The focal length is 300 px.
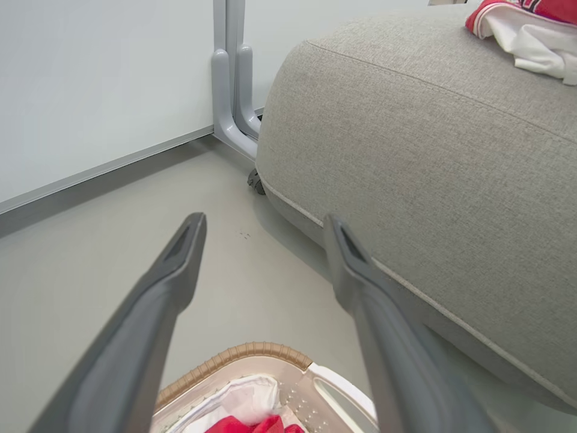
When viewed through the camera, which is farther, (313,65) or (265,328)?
(265,328)

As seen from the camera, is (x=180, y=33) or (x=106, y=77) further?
(x=180, y=33)

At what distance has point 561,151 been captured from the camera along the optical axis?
0.817 ft

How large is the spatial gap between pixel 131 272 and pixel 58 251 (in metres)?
0.13

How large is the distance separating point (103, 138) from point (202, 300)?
0.32m

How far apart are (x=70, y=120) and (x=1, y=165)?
4.53 inches

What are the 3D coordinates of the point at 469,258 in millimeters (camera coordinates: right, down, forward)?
(178, 42, 309)

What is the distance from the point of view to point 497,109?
269 mm

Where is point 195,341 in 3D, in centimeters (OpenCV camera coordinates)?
(-12.4, 16.9, 39.0)

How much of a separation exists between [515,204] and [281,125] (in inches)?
10.42

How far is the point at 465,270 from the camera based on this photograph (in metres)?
0.32

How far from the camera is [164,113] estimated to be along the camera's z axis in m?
0.53

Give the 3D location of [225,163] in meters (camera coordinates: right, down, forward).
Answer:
(-0.146, -0.125, 0.672)

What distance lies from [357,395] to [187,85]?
0.55 m

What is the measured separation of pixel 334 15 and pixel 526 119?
66.0cm

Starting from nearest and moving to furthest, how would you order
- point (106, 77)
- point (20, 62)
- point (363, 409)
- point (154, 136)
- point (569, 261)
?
point (363, 409) < point (569, 261) < point (20, 62) < point (106, 77) < point (154, 136)

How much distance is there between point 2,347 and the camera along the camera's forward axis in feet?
1.09

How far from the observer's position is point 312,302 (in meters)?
0.47

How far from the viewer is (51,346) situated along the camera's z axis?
0.35 m

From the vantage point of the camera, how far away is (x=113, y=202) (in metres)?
0.53

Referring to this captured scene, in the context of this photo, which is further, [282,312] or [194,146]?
[194,146]

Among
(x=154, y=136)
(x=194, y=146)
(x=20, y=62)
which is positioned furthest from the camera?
(x=194, y=146)

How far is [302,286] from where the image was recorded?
0.48 metres
